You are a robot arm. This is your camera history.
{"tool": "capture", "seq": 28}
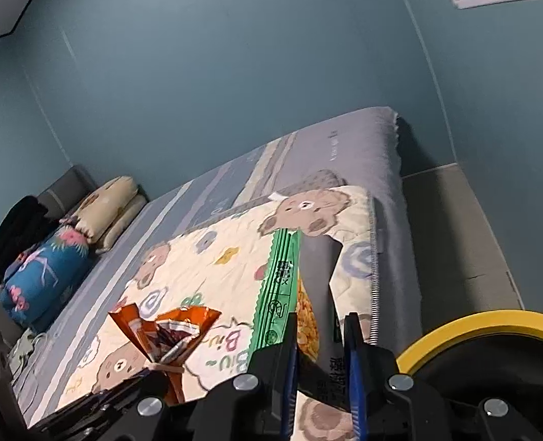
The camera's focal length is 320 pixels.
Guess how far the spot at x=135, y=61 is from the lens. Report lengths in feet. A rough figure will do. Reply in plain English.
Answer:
6 ft.
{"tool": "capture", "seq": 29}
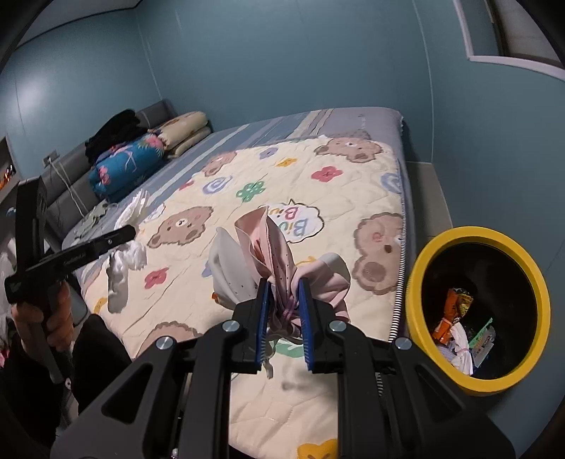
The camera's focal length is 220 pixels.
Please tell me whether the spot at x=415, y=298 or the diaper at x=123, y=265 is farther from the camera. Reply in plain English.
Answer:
It would be the spot at x=415, y=298.
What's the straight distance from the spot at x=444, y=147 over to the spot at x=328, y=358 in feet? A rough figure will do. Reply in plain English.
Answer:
About 5 ft apart.
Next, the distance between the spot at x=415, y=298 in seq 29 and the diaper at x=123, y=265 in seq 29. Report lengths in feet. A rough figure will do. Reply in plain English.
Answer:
Just about 1 ft.
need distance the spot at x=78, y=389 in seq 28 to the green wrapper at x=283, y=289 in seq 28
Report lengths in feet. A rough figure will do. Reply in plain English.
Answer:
They're about 3 ft apart.
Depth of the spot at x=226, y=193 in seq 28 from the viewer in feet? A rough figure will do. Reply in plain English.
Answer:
Its depth is about 5 ft.
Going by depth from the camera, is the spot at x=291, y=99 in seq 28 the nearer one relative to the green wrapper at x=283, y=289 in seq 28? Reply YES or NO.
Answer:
NO
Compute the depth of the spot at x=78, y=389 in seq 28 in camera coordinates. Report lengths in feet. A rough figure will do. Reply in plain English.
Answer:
Looks like 2 ft.
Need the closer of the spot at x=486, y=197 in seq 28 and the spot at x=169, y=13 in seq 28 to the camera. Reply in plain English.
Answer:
The spot at x=486, y=197 in seq 28 is nearer the lens.
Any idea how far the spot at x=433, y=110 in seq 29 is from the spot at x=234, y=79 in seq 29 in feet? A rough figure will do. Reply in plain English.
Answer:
About 6 ft, straight-line.
